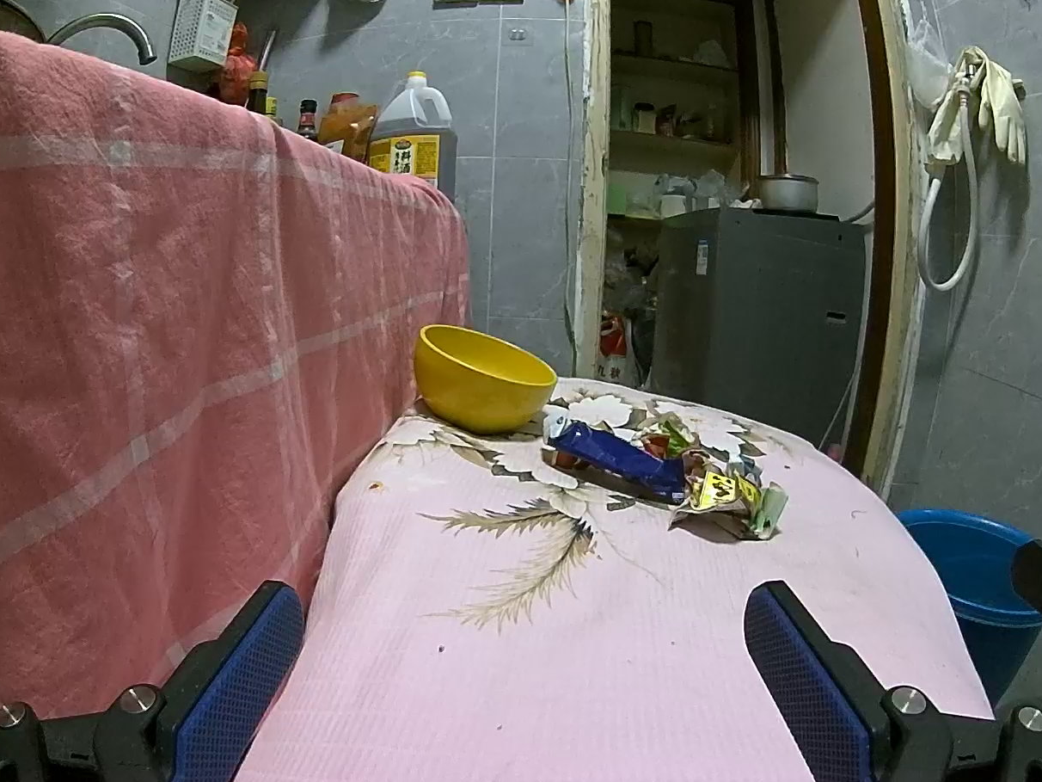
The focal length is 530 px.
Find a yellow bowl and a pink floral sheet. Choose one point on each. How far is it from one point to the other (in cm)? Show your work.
Yellow bowl: at (479, 381), depth: about 44.0 cm
Pink floral sheet: at (526, 738), depth: about 17.8 cm
Difference across the image: about 16.4 cm
Depth difference = 44.0 - 17.8 = 26.2 cm
Straight-line distance = sqrt(difference across the image^2 + depth difference^2) = sqrt(16.4^2 + 26.2^2) = 30.9 cm
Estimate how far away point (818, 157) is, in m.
1.45
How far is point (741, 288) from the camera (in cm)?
124.5
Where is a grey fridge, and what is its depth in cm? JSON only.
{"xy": [761, 296], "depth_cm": 125.1}
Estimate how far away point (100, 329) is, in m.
0.13
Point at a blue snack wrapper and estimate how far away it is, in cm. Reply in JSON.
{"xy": [598, 447], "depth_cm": 40.8}
